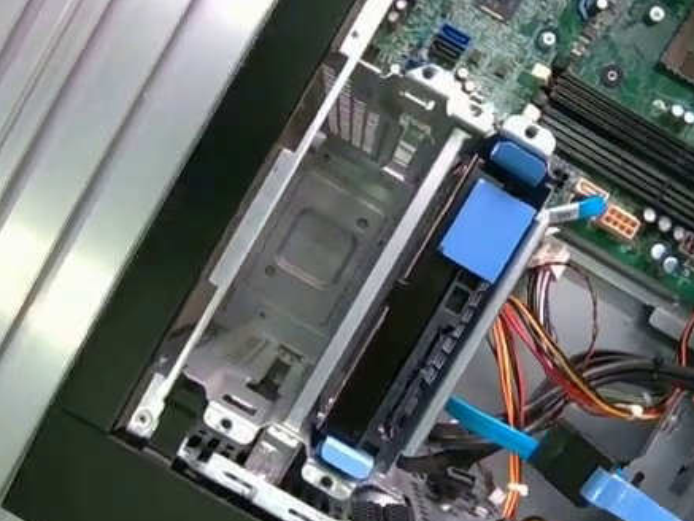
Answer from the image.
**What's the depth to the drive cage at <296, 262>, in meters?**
0.352 meters

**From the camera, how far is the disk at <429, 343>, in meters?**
0.200 meters

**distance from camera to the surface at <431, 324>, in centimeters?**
19.9 centimeters

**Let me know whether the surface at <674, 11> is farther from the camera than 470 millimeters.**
nope

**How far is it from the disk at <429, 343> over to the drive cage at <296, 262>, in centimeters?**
16.4 centimeters

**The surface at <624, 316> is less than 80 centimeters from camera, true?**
yep

